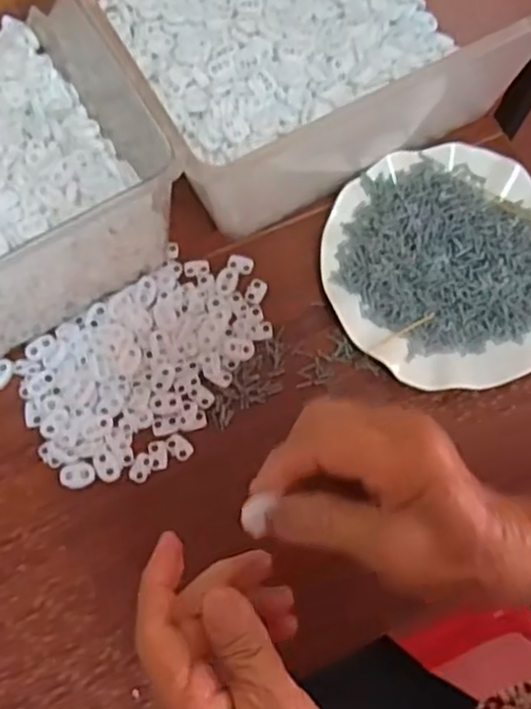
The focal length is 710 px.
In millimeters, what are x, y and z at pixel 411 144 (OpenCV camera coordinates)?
(114, -164, 542)

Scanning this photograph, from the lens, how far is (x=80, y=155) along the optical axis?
0.51 meters

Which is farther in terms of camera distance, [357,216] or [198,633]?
[357,216]

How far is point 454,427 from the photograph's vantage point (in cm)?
50.2

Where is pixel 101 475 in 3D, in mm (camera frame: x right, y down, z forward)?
(-109, 80, 480)

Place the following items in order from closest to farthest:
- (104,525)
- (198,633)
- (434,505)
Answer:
(434,505)
(198,633)
(104,525)

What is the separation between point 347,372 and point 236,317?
3.49 inches

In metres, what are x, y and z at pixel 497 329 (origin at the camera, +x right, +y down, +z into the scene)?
(0.165, -0.018, 0.499)

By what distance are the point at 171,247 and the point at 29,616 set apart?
0.878 ft

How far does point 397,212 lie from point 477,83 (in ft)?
0.39

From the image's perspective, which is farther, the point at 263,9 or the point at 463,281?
the point at 263,9

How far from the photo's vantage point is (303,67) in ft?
1.75

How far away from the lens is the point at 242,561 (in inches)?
13.17

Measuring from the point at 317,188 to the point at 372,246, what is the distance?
0.06 m

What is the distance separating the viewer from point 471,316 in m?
0.50

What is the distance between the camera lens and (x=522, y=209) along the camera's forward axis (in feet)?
1.71

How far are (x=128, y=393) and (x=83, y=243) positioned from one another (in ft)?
0.35

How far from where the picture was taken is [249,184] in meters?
0.46

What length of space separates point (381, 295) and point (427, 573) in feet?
0.83

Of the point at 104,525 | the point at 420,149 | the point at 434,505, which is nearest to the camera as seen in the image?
the point at 434,505

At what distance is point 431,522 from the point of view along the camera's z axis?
28.2 centimetres

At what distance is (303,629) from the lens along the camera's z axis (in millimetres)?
634

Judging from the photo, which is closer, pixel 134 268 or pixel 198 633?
pixel 198 633
